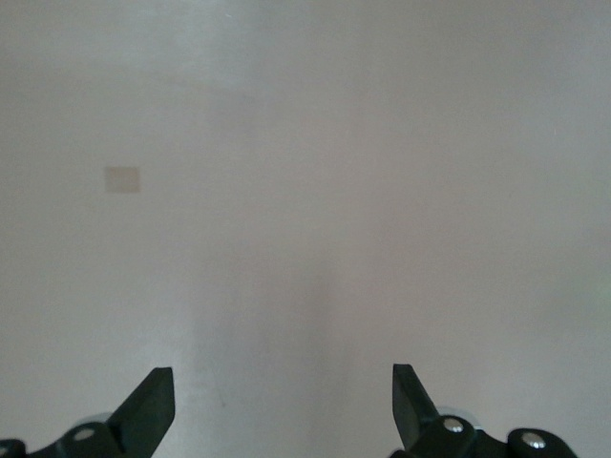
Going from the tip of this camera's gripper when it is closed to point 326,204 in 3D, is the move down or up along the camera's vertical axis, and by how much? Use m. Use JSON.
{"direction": "up", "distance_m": 0.092}

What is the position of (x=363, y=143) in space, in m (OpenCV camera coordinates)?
(0.056, -0.092, 0.381)

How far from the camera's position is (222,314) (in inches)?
14.89

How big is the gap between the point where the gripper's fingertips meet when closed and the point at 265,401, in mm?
272

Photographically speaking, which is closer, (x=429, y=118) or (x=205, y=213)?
(x=205, y=213)

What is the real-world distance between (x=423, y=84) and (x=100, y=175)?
0.330m

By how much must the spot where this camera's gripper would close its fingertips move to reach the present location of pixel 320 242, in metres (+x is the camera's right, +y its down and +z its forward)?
(0.023, -0.052, 0.224)

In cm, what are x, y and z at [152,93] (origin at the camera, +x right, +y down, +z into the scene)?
(-14.1, -12.6, 33.2)

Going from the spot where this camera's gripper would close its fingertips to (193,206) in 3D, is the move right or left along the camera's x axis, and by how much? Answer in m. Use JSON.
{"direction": "left", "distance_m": 0.100}

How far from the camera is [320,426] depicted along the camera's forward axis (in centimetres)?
42.3

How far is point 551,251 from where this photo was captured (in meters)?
0.454

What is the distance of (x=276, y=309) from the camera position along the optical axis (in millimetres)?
390

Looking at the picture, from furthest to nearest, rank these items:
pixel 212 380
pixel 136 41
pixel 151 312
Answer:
1. pixel 212 380
2. pixel 151 312
3. pixel 136 41

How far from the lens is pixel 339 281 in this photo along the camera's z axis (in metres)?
0.400

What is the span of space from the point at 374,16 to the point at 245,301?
31.4cm

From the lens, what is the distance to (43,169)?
0.323 meters

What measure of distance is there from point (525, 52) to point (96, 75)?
1.433ft

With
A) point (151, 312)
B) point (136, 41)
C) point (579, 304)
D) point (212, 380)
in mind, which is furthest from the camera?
point (579, 304)

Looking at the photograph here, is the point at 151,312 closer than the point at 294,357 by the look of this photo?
Yes

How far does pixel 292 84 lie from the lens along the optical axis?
357mm

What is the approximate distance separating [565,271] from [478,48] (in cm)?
29.4

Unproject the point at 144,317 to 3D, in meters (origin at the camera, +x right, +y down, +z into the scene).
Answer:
(-0.161, 0.083, 0.362)

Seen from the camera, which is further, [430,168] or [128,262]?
[430,168]

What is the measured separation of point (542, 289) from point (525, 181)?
0.460ft

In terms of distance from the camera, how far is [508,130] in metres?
0.415

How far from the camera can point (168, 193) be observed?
348mm

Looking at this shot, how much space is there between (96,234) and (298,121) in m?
0.218
